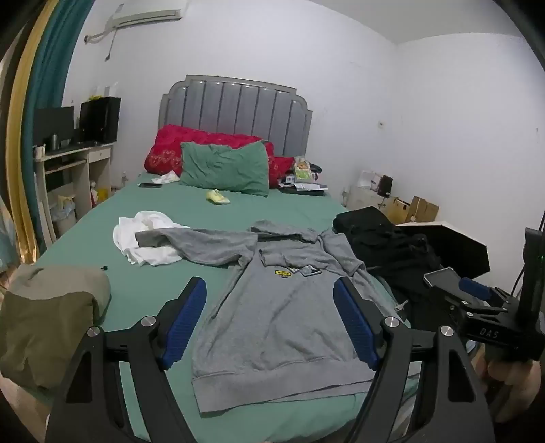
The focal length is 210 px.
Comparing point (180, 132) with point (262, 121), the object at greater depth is point (262, 121).
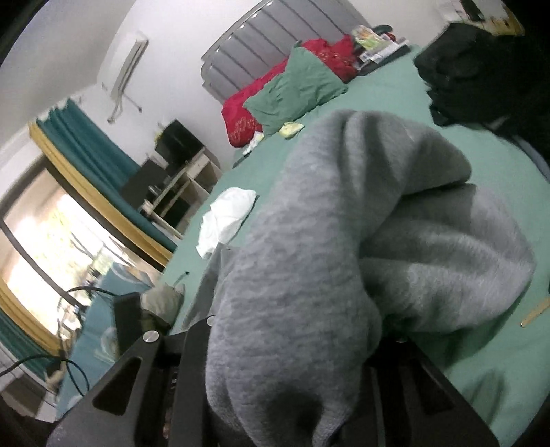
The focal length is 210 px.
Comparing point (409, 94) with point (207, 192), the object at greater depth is point (207, 192).
